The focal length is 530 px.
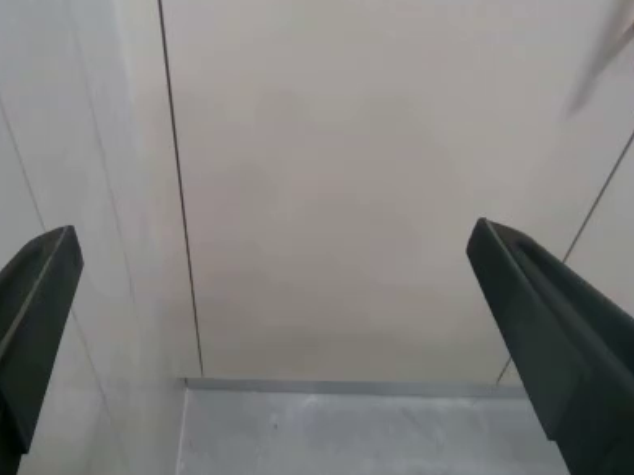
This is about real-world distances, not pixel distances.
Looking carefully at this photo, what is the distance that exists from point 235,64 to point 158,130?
0.300 feet

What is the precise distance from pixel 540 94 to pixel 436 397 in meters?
0.460

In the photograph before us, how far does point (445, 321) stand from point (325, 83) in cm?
32.8

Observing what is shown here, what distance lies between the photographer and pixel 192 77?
0.451m

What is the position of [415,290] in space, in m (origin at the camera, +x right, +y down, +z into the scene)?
(0.109, 0.061, 0.621)

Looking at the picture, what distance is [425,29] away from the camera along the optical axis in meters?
0.473

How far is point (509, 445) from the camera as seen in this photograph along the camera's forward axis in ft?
2.489

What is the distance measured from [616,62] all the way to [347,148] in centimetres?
24.0

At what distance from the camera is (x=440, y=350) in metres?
0.684

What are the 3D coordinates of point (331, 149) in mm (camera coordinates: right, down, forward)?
(12, -81, 507)

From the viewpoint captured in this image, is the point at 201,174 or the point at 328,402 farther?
the point at 328,402

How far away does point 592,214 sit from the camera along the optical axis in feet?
1.986

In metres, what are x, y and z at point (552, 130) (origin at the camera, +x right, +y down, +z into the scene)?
(0.218, -0.100, 0.542)

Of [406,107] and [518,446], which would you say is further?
[518,446]

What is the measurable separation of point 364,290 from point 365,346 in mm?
86

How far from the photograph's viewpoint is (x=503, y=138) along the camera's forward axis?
1.777ft

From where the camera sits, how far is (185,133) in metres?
0.474

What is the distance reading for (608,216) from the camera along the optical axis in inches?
23.92

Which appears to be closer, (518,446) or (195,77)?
(195,77)

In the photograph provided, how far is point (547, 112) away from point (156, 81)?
35.7 centimetres

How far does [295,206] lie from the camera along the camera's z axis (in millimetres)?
528
